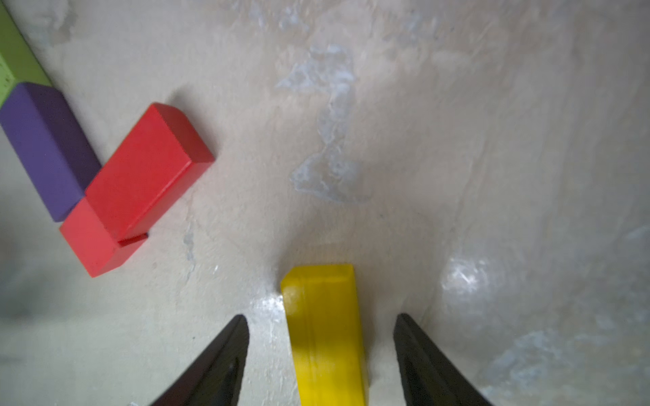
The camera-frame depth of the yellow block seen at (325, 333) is 94mm.
